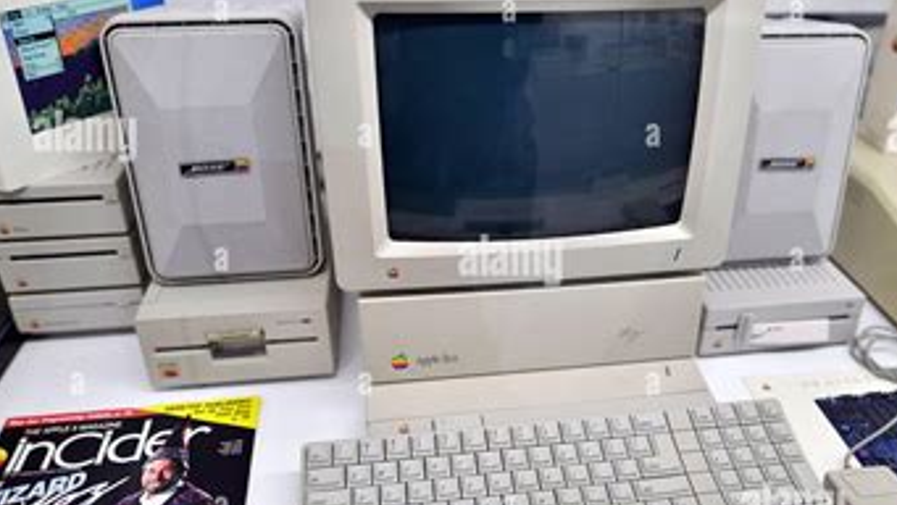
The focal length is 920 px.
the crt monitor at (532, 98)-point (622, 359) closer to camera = crt monitor at (532, 98)
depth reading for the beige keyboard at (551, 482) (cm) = 63
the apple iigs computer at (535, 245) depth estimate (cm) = 68
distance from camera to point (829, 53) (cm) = 73
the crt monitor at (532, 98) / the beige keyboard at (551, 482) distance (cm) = 27
